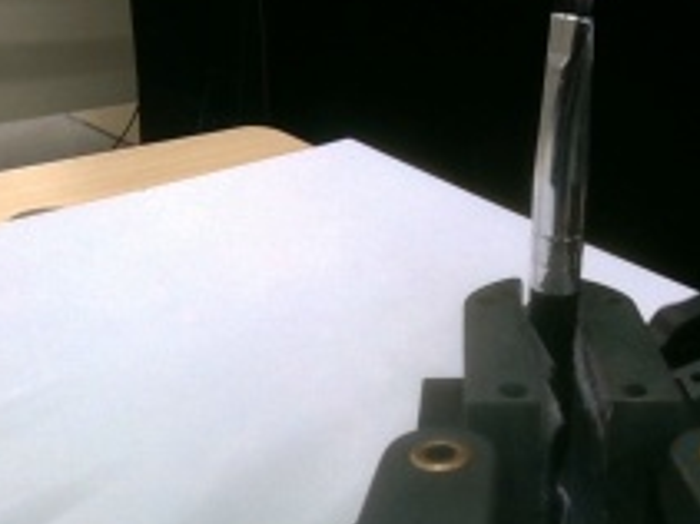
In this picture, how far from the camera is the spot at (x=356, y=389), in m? Roughly 0.33 m.
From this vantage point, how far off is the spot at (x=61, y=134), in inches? It's roughly 75 in from the lens.
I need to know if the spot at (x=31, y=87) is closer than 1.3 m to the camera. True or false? False
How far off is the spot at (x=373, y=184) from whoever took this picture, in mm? The camera is 551 mm from the spot at (x=373, y=184).
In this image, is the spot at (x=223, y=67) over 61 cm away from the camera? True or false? True
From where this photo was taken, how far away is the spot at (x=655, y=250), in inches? Maybe 37 in.
